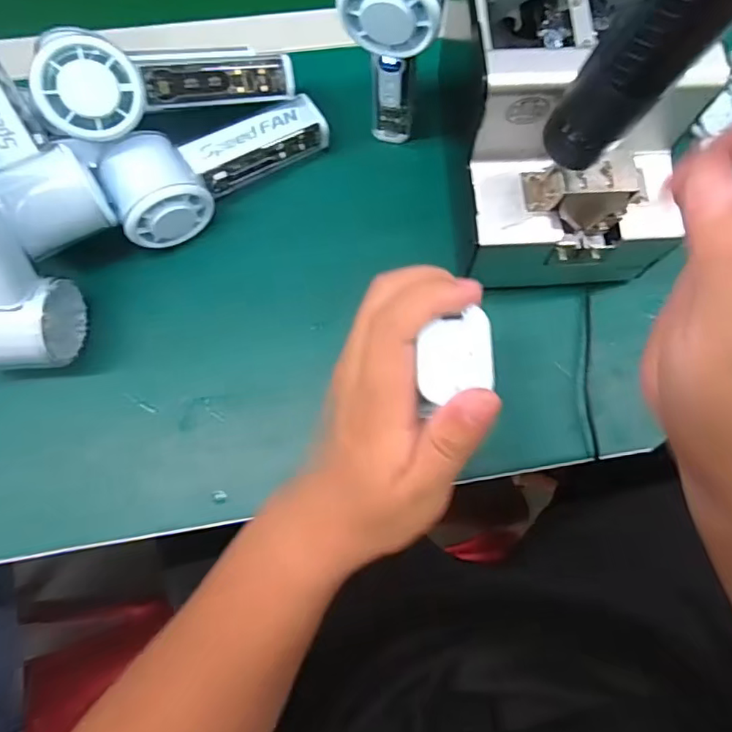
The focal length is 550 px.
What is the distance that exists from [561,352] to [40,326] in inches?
12.45

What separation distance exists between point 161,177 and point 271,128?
8.2 cm

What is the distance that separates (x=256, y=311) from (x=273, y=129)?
140 mm

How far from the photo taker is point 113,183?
358mm

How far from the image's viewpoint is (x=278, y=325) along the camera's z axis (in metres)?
0.449

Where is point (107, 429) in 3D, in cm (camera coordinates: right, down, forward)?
(-17.8, 4.1, 40.5)

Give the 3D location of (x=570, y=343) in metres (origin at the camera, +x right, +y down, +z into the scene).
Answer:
(0.135, -0.016, 0.351)

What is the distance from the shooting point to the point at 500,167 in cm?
30.8

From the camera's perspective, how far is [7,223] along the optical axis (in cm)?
31.0

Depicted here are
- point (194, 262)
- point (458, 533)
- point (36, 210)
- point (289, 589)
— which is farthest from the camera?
point (458, 533)

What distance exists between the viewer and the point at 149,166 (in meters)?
0.359

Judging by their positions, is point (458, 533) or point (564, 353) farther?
point (458, 533)

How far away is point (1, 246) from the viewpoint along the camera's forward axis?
311mm

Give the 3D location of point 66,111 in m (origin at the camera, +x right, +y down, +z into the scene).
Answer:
(-0.174, -0.150, 0.318)

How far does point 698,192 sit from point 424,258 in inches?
11.80

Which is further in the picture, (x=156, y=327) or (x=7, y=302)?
(x=156, y=327)

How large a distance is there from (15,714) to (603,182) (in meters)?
0.693

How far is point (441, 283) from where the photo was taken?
0.209m

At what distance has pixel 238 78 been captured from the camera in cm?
35.4

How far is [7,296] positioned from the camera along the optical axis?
32.4 centimetres

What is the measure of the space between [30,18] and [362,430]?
3.298 ft

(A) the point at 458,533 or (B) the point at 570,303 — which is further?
(A) the point at 458,533

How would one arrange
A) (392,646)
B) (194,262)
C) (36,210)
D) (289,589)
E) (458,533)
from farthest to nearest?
1. (458,533)
2. (194,262)
3. (392,646)
4. (36,210)
5. (289,589)
